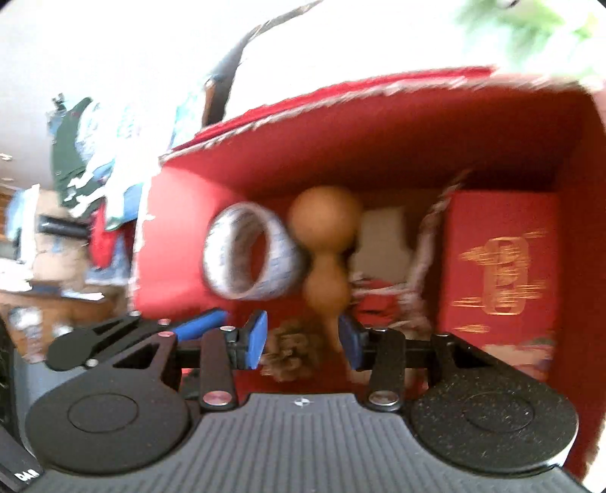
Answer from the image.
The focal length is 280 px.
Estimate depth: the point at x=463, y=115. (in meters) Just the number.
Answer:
0.118
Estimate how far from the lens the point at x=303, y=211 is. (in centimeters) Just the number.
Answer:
21.5
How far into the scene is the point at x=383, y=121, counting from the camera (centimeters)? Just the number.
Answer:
14.0
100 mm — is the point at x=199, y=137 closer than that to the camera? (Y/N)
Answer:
N
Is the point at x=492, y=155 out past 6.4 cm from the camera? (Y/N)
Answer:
Y
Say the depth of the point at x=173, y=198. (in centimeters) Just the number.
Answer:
22.6
